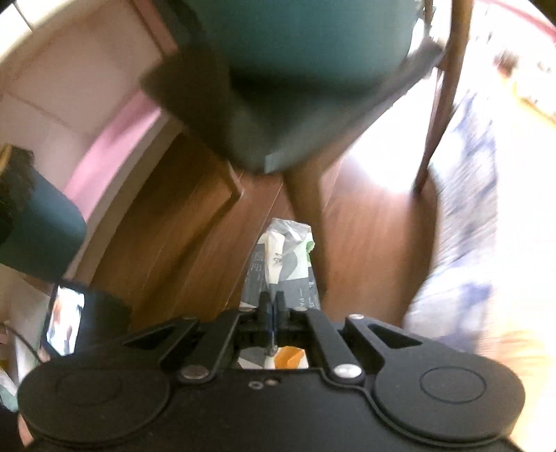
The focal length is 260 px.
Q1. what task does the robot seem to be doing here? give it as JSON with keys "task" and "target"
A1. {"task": "picking up an item from the floor", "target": "crumpled white and grey wrapper-like item"}

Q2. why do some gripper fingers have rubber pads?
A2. Rubber adds friction and a bit of give, so the gripper can hold things without slipping or squeezing too hard.

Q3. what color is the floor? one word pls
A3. Brown

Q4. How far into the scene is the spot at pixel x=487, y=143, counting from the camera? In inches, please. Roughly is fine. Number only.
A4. 8

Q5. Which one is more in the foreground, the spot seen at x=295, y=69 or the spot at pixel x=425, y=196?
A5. spot seen at x=295, y=69

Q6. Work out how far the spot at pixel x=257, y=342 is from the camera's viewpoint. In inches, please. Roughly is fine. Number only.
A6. 4

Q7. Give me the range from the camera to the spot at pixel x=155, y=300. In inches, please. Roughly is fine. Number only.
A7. 26

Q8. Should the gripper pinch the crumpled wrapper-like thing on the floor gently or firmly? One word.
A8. Gently

